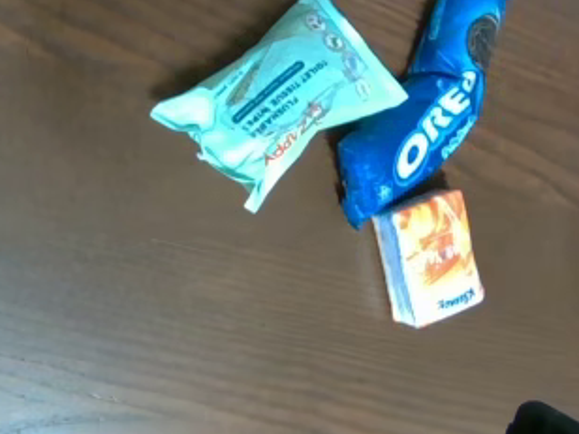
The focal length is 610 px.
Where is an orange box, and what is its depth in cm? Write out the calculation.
Location: (423, 235)
Edge pixels: (415, 201), (442, 318)
Span in the image = √((442 - 415)² + (318 - 201)²) = 120 px
Physical span ≈ 7.3 cm
Distance from the camera = focal length · physical span / span in the image = 610 · 7.3 / 120 = 37.1 cm
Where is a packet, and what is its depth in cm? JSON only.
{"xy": [311, 79], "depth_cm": 32.0}
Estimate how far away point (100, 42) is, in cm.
32.9
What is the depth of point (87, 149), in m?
0.329
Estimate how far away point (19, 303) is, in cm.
32.2
